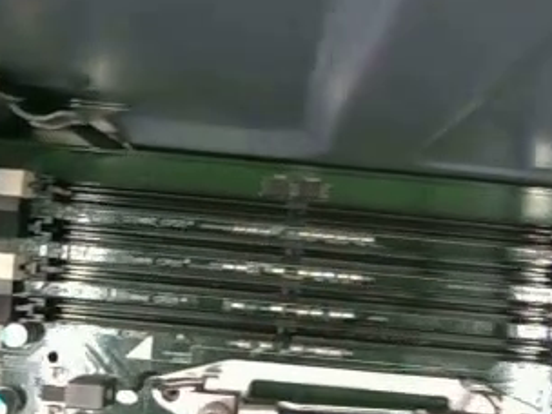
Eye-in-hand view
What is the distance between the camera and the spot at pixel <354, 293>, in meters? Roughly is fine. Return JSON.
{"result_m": 0.19}
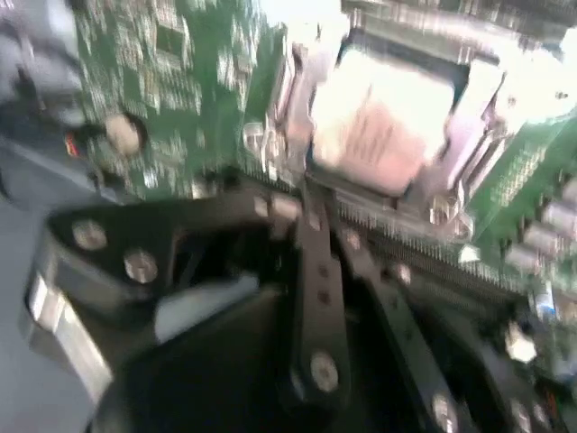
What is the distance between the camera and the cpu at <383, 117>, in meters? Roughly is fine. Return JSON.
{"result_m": 0.13}
